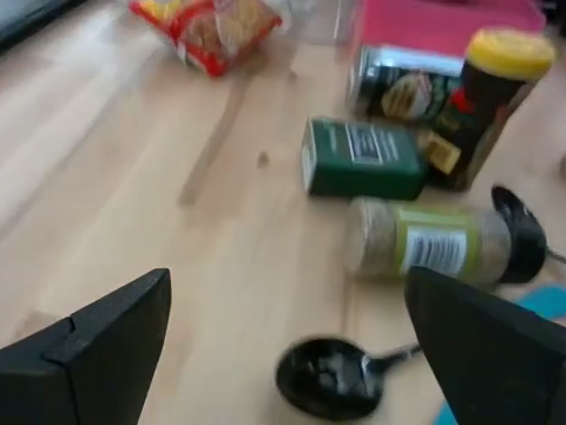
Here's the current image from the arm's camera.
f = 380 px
(1) Estimate the camera's range to the point at [17, 67]. No need to be exact.
Solution: approx. 14 inches
(2) Quick one: depth of the point at [265, 206]? No need to be exact.
Solution: approx. 11 inches
(3) So how far away from us is the point at [152, 353] in this picture? No need to be exact.
Solution: approx. 4 inches
(4) is the camera less than 4 inches away from the point at [144, 198]
Solution: no
(5) Tell me which of the point at [2, 294] and the point at [80, 121] is more distant from the lens.
Solution: the point at [80, 121]
(6) Camera distance of the point at [396, 180]? No need to be exact.
Solution: approx. 11 inches
(7) how far is the point at [152, 353] from the point at [396, 180] in real life
No need to be exact.
Solution: approx. 9 inches
